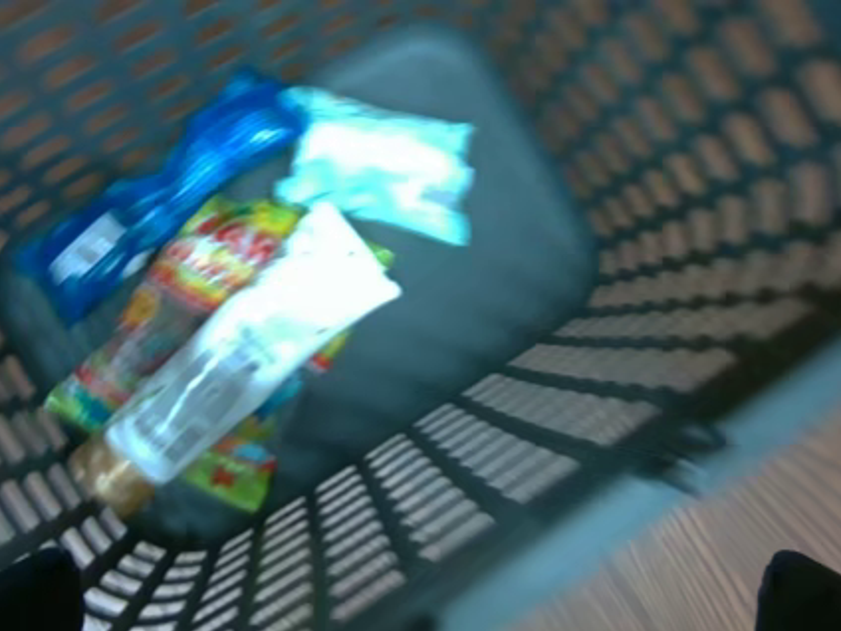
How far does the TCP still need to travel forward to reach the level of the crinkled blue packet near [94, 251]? 29.9 centimeters
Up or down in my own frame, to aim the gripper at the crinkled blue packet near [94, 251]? down
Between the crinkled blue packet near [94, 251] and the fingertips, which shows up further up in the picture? the crinkled blue packet near [94, 251]
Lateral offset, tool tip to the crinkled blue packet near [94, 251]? 18.9 centimeters to the left
